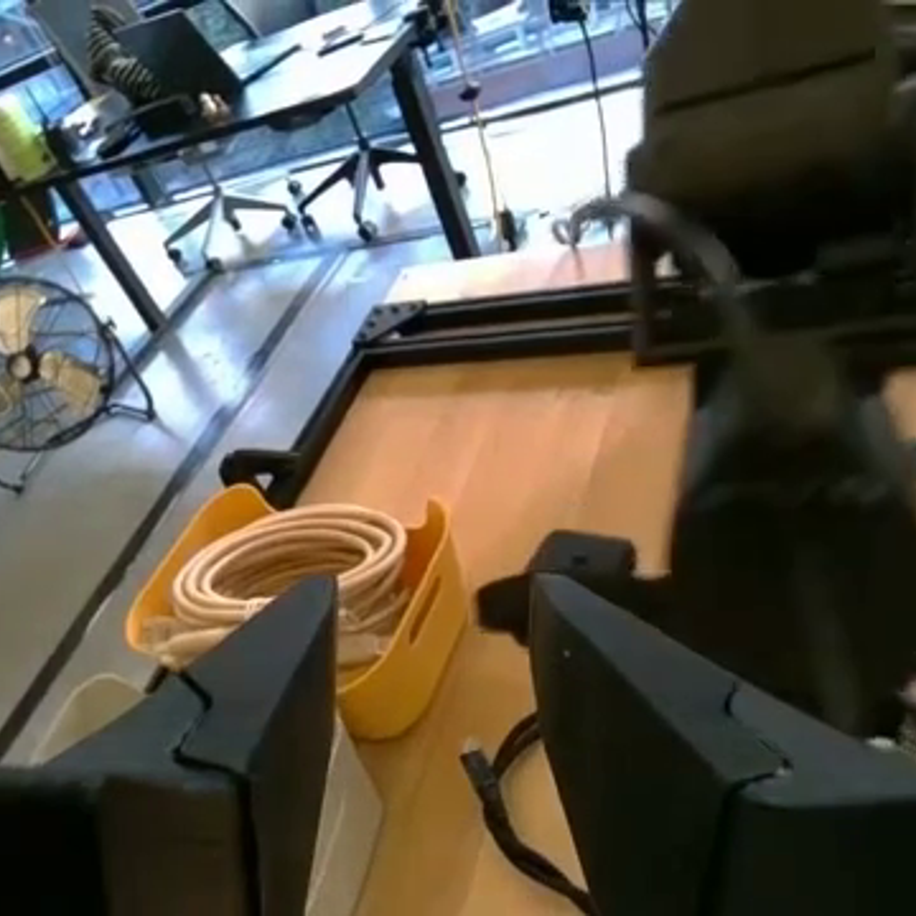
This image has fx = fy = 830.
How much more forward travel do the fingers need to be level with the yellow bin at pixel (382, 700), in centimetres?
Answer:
About 29 centimetres.
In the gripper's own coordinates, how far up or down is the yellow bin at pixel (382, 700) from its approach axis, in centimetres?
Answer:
22 centimetres down.
